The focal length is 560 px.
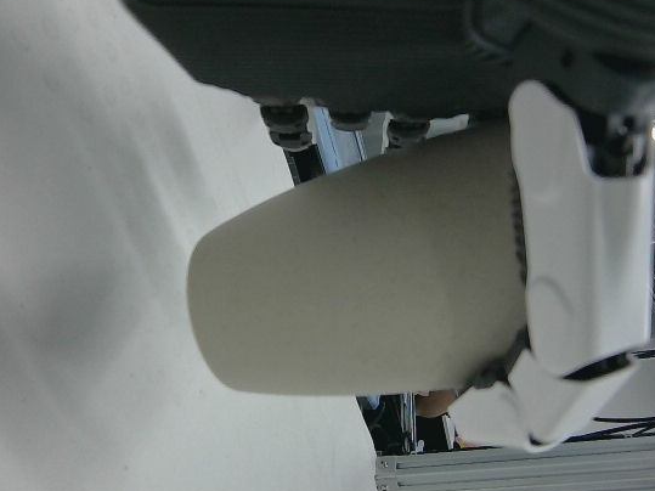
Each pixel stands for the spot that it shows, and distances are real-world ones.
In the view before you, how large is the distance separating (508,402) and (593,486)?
23.74 inches

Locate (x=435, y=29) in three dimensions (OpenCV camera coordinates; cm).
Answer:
(1.5, -2.9, 7.5)

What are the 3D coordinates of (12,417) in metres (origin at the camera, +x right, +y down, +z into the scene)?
(-0.097, 0.053, 0.177)

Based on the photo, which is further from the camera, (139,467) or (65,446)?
(139,467)

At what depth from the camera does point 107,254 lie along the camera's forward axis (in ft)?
0.770

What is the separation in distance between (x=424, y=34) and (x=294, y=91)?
0.028m

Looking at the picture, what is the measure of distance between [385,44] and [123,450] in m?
0.204

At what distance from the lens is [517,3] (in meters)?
0.063

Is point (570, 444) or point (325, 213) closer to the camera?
point (325, 213)

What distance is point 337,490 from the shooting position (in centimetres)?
49.9

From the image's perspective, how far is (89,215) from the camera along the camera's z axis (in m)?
0.228

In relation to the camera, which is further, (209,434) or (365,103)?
(209,434)

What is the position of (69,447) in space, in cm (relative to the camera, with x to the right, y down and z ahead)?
(-8.9, 7.0, 19.8)

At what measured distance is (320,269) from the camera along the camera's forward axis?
0.409 ft

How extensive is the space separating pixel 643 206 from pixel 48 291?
7.47 inches

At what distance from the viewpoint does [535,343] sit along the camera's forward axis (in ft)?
0.303

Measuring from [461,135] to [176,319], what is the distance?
0.198m

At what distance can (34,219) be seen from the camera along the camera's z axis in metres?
0.199

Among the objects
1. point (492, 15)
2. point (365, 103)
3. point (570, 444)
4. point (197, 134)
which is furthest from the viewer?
point (570, 444)

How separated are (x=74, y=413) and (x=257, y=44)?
169 mm

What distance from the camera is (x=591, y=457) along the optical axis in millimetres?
600

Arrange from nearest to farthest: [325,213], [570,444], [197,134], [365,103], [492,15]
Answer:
[492,15], [365,103], [325,213], [197,134], [570,444]

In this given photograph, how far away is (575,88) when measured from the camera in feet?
0.226
